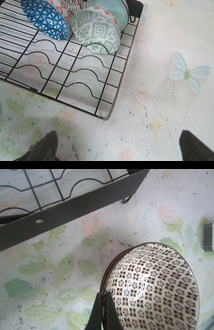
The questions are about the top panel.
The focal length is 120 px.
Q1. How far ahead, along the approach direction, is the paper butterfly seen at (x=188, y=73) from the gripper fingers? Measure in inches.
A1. around 9.0 in

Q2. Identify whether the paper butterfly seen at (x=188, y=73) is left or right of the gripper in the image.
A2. right

